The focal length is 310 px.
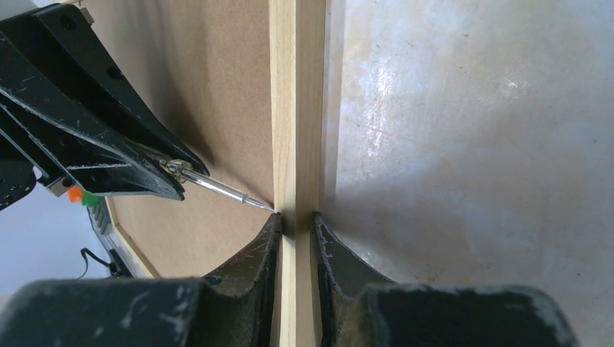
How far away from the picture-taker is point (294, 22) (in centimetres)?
11.4

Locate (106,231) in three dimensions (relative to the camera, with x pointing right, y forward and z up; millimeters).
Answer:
(-419, 646, -117)

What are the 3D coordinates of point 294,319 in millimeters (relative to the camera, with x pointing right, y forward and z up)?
(-7, 169, -78)

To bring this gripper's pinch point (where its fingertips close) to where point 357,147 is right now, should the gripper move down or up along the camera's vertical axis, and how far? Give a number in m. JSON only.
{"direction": "up", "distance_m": 0.031}

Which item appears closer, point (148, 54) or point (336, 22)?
point (336, 22)

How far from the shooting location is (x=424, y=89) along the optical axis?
0.321ft

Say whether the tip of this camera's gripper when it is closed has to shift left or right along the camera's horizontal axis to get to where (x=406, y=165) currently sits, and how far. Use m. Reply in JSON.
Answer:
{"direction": "right", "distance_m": 0.039}

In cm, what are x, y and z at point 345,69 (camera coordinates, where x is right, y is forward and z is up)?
(1.4, 11.8, 4.0)

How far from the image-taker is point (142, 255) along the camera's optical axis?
43.1 centimetres

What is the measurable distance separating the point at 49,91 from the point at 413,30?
0.19 m

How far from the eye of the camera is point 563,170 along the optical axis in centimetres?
7.8

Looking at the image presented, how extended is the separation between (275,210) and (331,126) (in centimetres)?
4.9

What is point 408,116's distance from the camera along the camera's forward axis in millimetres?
104

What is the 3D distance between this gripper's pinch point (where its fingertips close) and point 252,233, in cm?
5.3

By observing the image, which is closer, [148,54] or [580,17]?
[580,17]

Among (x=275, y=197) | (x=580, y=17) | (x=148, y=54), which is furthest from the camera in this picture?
(x=148, y=54)

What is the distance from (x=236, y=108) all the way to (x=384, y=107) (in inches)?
3.43

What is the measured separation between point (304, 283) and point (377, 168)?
0.08 m

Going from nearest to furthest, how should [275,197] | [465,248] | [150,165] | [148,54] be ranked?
[465,248] < [275,197] < [150,165] < [148,54]

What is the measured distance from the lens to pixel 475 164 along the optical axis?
93 mm

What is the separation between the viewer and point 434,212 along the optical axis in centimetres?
10.7

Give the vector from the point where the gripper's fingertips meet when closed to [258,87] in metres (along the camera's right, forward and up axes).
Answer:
(-0.019, 0.000, 0.062)

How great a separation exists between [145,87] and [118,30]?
6.6 centimetres

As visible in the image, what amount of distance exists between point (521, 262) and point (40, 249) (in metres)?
0.98

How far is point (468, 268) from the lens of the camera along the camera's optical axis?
4.06 inches

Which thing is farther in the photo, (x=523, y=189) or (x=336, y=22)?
(x=336, y=22)

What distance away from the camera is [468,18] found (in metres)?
0.08
